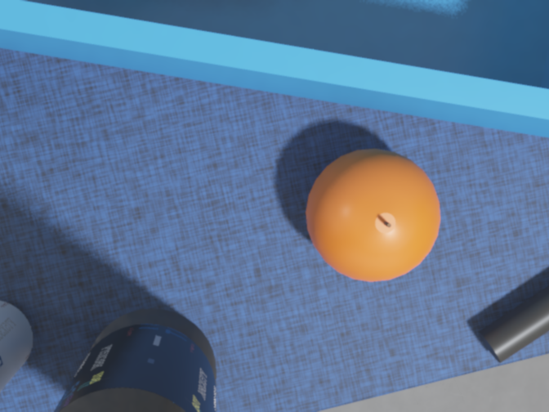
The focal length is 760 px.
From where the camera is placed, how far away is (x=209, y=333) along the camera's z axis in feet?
1.709

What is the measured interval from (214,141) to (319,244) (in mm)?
104

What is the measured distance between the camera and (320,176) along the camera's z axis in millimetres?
472

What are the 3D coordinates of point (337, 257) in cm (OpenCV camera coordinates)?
(3.8, 3.1, 45.7)

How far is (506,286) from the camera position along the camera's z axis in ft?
1.742

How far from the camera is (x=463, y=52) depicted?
1.667 feet

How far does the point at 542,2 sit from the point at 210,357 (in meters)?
0.322

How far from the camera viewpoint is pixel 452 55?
19.99 inches

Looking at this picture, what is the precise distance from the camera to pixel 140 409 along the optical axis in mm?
340

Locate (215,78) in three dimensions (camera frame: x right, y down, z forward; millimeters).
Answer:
(-35, -75, 451)

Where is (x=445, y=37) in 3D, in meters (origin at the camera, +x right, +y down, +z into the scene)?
(0.114, -0.112, 0.506)

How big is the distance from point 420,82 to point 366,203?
0.378 ft

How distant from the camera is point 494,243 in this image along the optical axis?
0.527 metres

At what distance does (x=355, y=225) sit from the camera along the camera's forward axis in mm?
443

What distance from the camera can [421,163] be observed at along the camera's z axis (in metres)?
0.517

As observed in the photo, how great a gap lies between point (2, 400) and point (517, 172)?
0.386 m
